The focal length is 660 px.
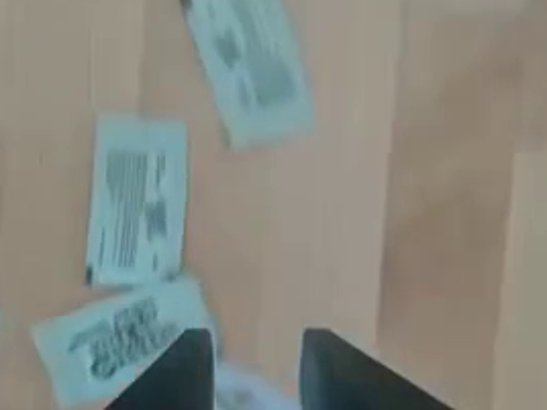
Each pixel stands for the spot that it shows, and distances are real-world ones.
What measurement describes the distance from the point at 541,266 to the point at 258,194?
0.366 ft

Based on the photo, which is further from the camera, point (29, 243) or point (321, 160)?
point (321, 160)

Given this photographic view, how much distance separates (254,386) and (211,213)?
64 millimetres

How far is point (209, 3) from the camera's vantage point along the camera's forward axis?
0.775 feet

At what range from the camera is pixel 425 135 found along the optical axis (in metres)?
0.253

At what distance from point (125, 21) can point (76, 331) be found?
0.109 m

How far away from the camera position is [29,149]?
222 millimetres

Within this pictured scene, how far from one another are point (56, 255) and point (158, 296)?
0.126ft

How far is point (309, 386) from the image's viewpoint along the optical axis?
0.319ft

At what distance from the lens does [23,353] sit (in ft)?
0.722

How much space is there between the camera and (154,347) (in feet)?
0.751

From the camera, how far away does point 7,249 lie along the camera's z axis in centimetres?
22.0

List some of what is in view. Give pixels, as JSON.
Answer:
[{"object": "clear cup", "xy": [254, 372]}]

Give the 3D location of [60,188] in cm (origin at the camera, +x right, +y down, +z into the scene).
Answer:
(-7.4, -0.6, 22.4)

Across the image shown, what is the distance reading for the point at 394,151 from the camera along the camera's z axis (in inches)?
9.88

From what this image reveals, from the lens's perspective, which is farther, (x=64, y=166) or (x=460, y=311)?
(x=460, y=311)

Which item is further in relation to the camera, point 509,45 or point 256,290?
point 509,45

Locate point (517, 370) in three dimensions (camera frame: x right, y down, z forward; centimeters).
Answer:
(9.1, 6.3, 26.1)
